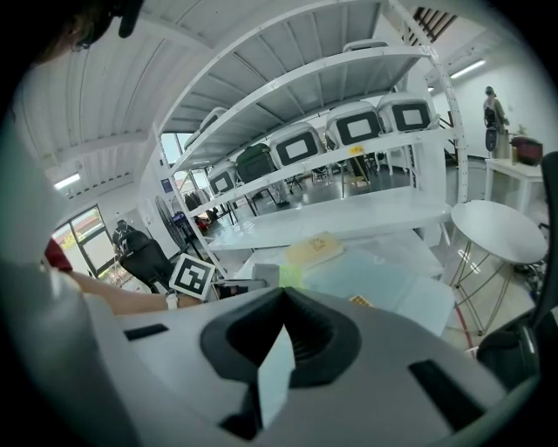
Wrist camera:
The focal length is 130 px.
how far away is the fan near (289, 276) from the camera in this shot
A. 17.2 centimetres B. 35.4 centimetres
B
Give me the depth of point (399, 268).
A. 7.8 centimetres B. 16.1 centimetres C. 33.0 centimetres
C
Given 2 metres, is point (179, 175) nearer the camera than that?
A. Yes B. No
B
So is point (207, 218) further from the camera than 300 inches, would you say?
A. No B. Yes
A
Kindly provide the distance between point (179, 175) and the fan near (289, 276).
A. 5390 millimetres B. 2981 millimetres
A
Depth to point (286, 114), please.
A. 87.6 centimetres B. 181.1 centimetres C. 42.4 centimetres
A
